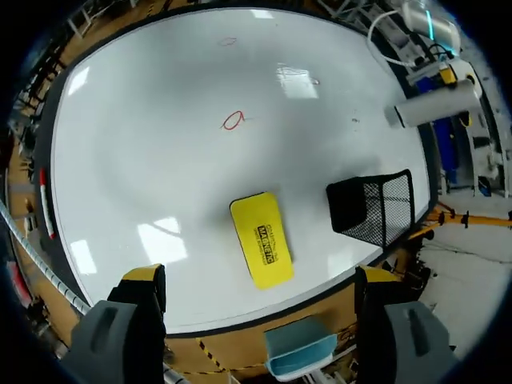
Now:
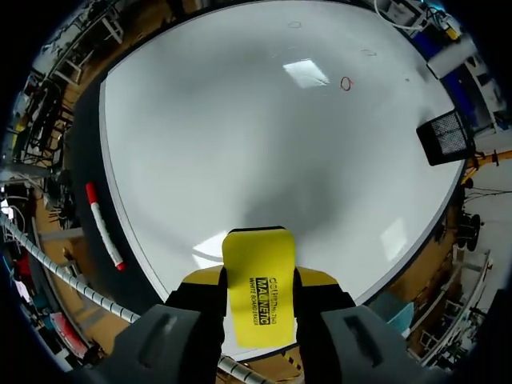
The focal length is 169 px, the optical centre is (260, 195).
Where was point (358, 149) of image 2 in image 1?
[207, 200]
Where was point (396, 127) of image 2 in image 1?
[285, 180]
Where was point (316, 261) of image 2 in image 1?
hidden
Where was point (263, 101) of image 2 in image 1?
[138, 137]
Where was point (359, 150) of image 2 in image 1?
[208, 201]
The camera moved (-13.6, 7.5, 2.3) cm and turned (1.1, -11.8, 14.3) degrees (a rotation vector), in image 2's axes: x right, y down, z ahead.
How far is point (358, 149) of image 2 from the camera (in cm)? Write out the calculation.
In image 1: (207, 200)
Lens distortion: too large to triangulate
Depth ≈ 17.2 cm
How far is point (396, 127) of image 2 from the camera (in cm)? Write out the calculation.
In image 1: (285, 180)
Lens distortion: too large to triangulate
Depth ≈ 17.6 cm
